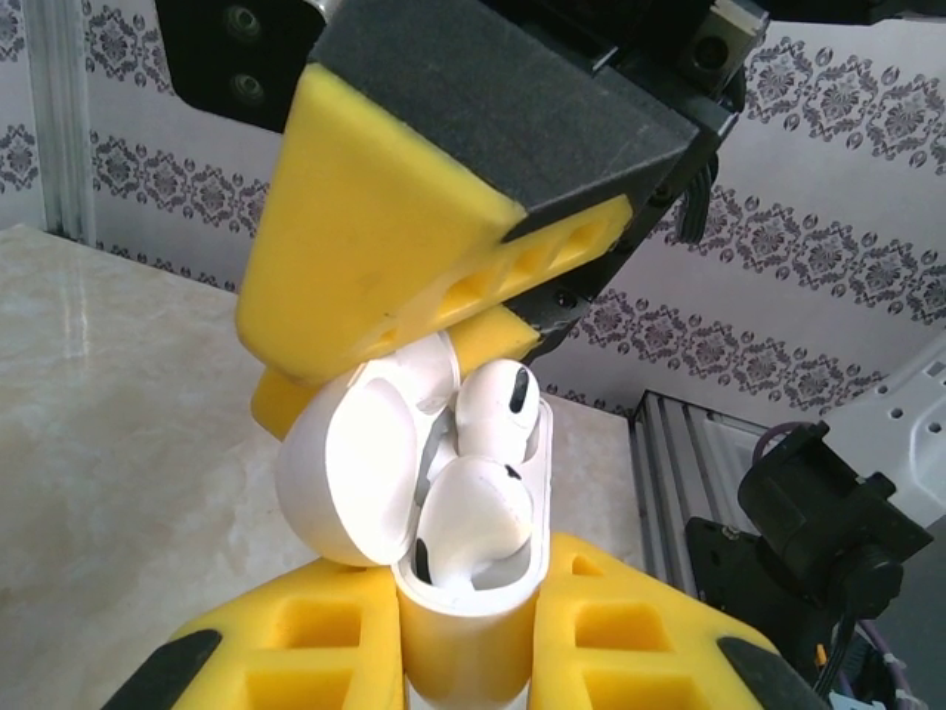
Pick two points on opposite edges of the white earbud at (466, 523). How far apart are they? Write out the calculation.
Physical size ≈ 1.4 cm
Opposite edges: (423, 508), (522, 544)
Size in the image = √((522 − 423)² + (544 − 508)²) = 105 px
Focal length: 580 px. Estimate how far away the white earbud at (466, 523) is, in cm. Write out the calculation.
Distance = focal length × physical size / size in the image = 580 × 1.4 / 105 = 7.7 cm
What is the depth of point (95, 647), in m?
0.289
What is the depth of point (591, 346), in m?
0.668
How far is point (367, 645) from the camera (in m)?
0.061
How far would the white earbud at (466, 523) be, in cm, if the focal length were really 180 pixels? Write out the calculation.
Distance = focal length × physical size / size in the image = 180 × 1.4 / 105 = 2.4 cm
